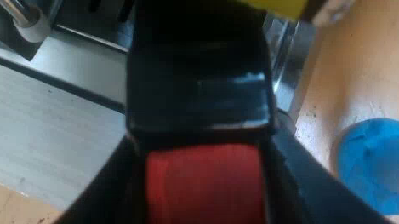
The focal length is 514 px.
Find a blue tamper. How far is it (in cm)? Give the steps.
Position in the image: (381, 164)
Edge pixels: (390, 118), (390, 214)
Apparent size = 214 - 118 = 96 px
Physical size: about 5.0 cm
Distance = focal length * physical size / apparent size = 514 * 5.0 / 96 = 26.8 cm
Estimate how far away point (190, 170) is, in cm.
8.7
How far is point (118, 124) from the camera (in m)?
0.244
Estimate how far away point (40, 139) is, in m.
0.243
